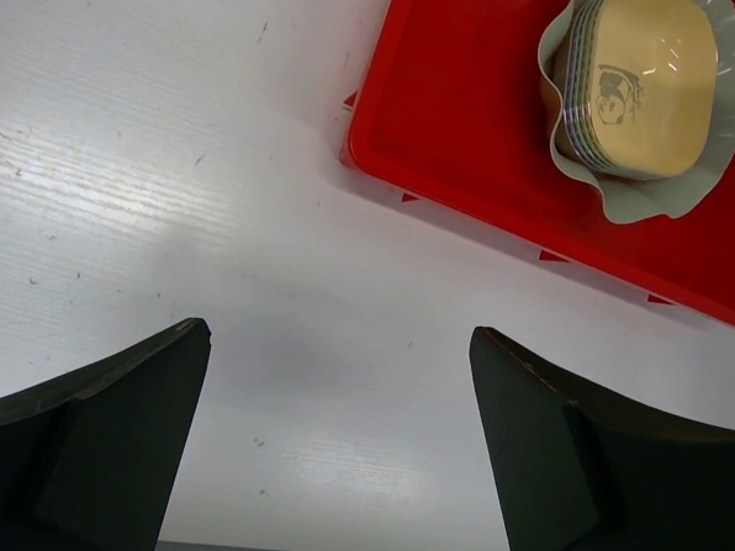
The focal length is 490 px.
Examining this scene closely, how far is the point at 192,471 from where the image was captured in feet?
1.140

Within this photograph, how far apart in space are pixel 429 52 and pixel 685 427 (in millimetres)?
373

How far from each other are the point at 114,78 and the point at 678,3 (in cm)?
43.5

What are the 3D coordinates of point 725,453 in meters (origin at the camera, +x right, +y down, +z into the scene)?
(0.034, 0.017, 0.047)

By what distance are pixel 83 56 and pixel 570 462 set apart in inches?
13.89

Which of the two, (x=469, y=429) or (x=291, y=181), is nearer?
(x=291, y=181)

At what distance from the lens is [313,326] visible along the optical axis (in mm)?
372

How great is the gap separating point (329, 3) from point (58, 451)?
1.195ft

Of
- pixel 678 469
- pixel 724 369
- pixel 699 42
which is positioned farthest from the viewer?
pixel 724 369

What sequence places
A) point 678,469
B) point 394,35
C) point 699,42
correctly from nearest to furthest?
point 678,469 → point 394,35 → point 699,42

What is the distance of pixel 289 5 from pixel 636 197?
12.56 inches

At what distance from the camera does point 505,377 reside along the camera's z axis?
115mm

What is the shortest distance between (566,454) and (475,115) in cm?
36.8

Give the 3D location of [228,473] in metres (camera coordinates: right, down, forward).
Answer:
(-0.104, 0.148, 0.357)

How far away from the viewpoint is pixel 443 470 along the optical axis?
0.426 meters

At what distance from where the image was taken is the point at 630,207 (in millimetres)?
403

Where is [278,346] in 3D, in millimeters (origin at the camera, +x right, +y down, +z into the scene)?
(-67, 54, 363)

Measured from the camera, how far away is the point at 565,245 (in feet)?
1.178

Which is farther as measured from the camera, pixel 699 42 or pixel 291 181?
pixel 699 42

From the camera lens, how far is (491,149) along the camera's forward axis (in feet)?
1.360

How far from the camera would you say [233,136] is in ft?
1.113

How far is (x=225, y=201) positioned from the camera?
34.1 cm

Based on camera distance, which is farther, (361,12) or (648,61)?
(648,61)
